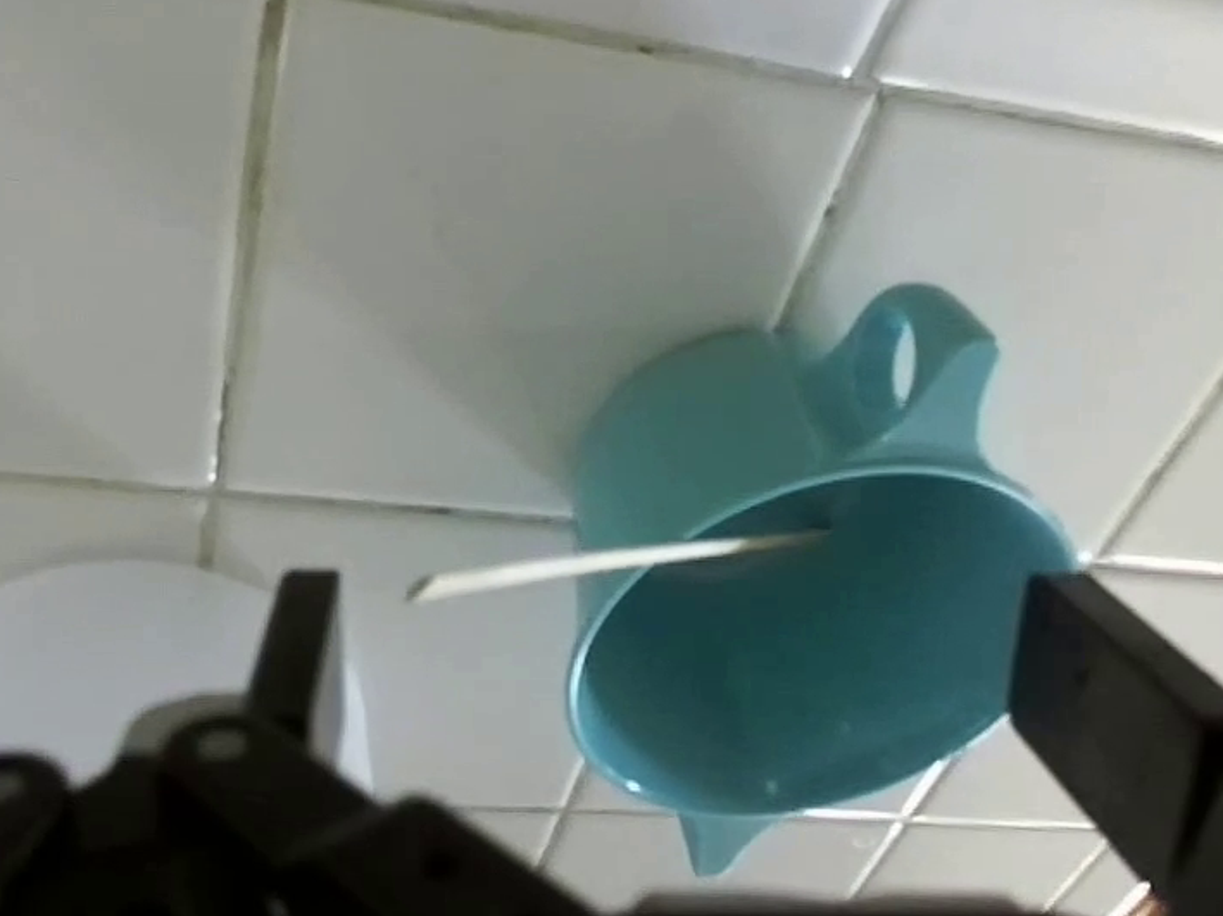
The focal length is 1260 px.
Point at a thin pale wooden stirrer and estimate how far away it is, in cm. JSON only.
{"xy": [620, 563], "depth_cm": 23.2}
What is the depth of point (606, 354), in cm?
26.8
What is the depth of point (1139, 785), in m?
0.134
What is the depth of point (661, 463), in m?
0.240
